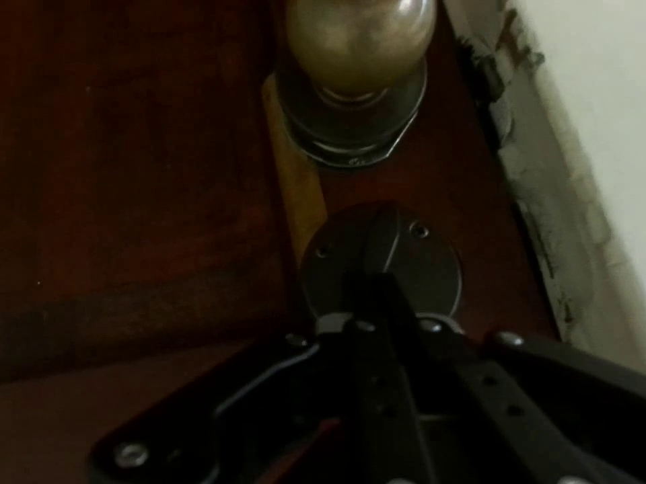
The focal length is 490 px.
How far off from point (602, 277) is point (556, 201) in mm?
35

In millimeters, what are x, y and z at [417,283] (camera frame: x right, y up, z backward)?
(36, -16, -195)

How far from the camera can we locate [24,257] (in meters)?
0.23

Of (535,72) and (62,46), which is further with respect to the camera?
(62,46)

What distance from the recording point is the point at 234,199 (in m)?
0.23

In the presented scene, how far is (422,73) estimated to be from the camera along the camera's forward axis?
0.695ft

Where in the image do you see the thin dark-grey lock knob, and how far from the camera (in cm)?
[383, 239], 19.9 cm

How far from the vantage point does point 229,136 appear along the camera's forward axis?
0.801 feet

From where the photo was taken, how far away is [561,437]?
83 mm

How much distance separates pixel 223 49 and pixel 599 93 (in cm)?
17.7

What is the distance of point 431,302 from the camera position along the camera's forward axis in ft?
0.63

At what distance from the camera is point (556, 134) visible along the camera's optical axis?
0.20 m

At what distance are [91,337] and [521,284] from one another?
0.18 m

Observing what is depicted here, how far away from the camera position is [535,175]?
0.21 m

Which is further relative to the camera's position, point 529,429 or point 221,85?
point 221,85

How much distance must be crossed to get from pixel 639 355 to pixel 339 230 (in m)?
0.11

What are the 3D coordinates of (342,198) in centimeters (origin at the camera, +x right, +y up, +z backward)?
(0.8, 1.9, -21.7)

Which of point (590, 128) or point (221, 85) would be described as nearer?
point (590, 128)
